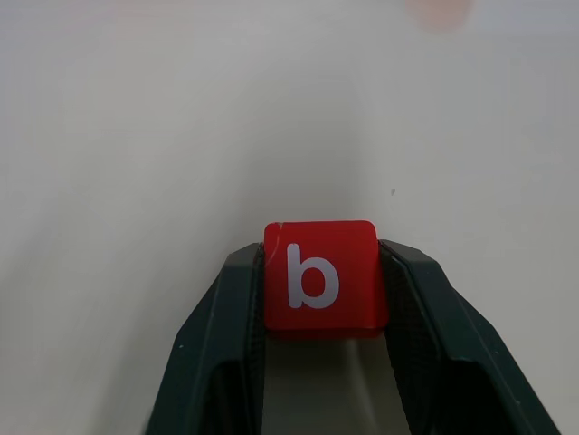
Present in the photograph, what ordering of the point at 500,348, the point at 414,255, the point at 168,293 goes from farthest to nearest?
the point at 168,293 → the point at 414,255 → the point at 500,348

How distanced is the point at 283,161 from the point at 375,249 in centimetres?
5.4

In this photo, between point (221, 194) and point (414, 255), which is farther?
point (221, 194)

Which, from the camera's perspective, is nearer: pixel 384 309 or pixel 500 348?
pixel 500 348

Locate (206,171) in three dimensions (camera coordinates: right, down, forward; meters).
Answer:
(-0.028, -0.016, 0.128)

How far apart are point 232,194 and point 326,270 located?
0.05 m

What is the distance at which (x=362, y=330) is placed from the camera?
0.08m

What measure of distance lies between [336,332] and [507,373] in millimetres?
35

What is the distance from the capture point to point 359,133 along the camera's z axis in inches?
5.36

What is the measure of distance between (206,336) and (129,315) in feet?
0.16

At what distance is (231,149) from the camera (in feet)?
0.44

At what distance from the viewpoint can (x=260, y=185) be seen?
125mm

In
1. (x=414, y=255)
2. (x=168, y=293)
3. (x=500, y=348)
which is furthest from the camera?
(x=168, y=293)

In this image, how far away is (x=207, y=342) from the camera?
62mm

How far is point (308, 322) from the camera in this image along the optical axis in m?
0.08

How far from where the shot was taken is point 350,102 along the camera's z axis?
0.472 feet

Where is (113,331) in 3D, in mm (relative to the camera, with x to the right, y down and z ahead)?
(-47, 32, 98)

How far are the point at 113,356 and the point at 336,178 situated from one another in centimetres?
8.8

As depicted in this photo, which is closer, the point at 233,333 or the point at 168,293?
the point at 233,333

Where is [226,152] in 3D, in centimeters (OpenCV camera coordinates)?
(-2.1, -2.4, 13.2)

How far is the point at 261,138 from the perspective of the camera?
0.14 metres

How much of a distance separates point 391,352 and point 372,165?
0.07 m

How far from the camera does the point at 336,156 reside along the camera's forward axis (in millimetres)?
131
